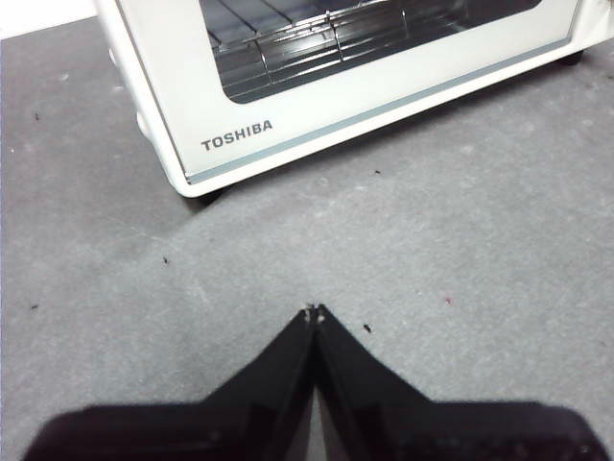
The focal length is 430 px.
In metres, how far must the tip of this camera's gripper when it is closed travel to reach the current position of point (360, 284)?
0.102

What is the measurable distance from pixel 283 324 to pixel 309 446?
58 millimetres

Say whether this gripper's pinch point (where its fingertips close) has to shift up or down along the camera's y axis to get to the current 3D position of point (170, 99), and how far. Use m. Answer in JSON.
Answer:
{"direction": "up", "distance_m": 0.094}

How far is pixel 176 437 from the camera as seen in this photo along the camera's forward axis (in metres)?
0.052

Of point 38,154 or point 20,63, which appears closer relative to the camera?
point 38,154

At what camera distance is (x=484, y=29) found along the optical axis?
0.886ft

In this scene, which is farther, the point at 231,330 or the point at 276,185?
the point at 276,185

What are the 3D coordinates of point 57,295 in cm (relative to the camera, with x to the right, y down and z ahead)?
(-14.0, 3.5, 23.9)

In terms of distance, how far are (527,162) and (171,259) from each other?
0.739ft

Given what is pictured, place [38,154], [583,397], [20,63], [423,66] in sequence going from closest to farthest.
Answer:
1. [583,397]
2. [423,66]
3. [38,154]
4. [20,63]

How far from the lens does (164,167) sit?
237mm

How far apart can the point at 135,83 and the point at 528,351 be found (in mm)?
210

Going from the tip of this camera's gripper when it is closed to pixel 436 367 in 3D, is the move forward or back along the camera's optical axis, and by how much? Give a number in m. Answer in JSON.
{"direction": "forward", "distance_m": 0.064}

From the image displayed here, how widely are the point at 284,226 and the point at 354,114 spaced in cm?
8.1

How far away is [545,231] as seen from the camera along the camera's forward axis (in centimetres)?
23.4

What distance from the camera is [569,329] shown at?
0.193 m

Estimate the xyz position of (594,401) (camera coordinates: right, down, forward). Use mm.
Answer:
(109, 67, 170)

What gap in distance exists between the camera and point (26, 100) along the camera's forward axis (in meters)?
0.422

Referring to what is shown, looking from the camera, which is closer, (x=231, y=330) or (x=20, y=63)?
(x=231, y=330)

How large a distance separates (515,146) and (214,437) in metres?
0.289

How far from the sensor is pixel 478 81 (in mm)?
291

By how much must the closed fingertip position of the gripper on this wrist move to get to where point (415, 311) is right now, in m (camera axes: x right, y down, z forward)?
(0.047, 0.009, 0.084)

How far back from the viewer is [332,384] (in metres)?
0.091

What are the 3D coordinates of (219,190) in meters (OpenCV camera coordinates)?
(-0.062, -0.027, 0.285)

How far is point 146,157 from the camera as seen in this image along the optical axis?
329 mm

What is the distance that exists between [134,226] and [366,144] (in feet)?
0.541

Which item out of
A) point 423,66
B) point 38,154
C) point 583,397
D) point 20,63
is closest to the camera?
point 583,397
